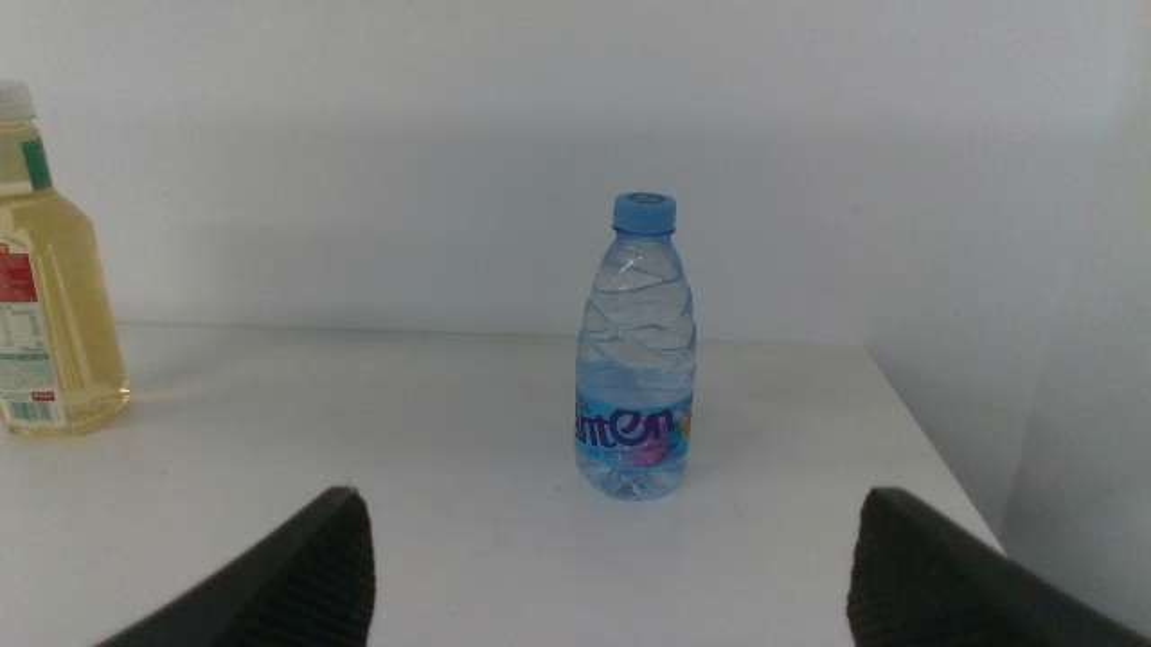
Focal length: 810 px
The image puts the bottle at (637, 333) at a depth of 42.8 cm.
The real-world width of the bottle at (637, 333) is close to 6.2 cm.
